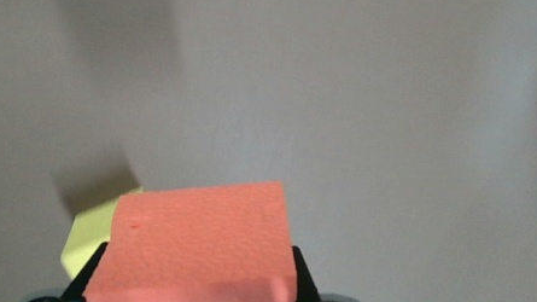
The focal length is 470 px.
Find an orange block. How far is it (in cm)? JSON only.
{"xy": [190, 294], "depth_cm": 12.1}
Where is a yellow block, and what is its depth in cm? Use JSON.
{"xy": [89, 230], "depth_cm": 34.1}
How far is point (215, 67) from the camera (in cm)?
35.9
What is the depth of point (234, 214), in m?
0.154
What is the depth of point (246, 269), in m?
0.126
